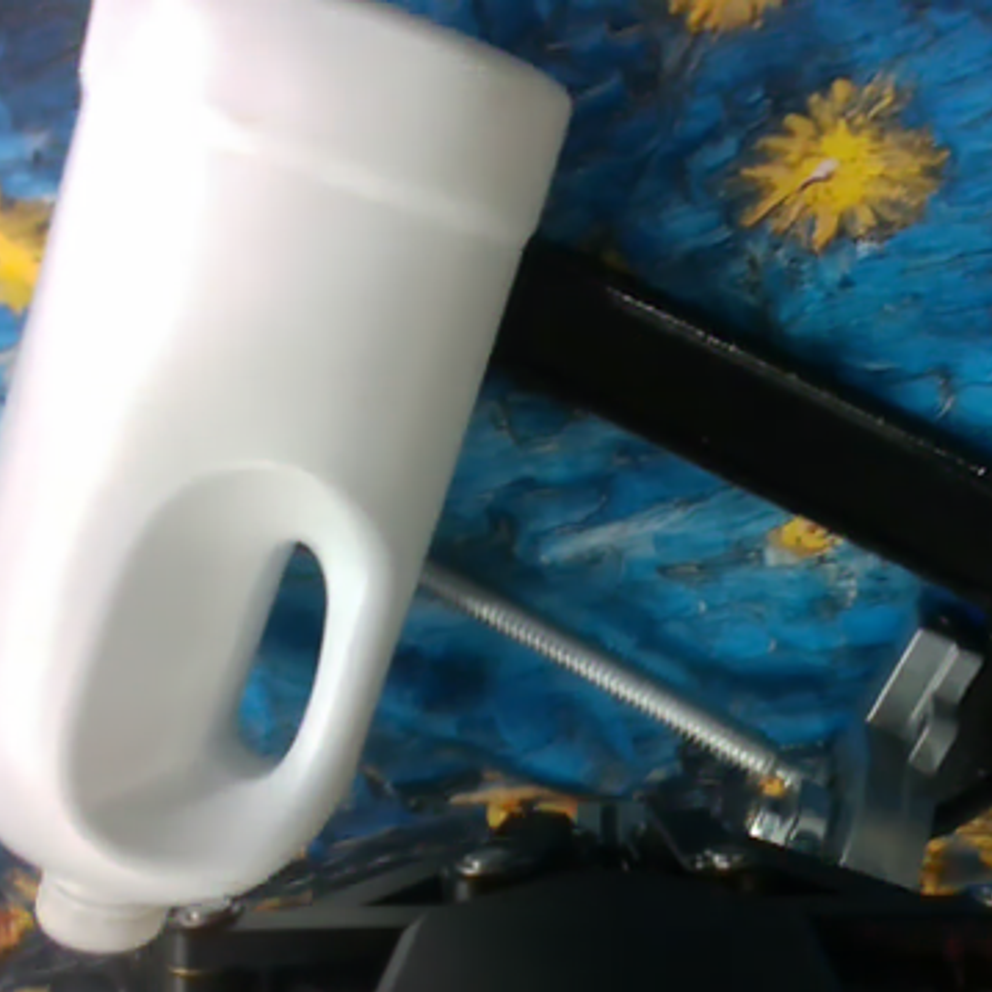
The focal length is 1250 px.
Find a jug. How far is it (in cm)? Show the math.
Location: (310, 167)
Endpoints: (5, 424), (432, 524)
Size in pixels = sqrt((432 - 5)^2 + (524 - 424)^2) = 439 px
Actual size: about 11.7 cm
Distance from the camera = focal length * actual size / size in pixels = 1250 * 11.7 / 439 = 33.3 cm
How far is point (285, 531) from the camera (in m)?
0.35
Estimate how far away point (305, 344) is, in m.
0.32
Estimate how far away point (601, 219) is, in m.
0.40
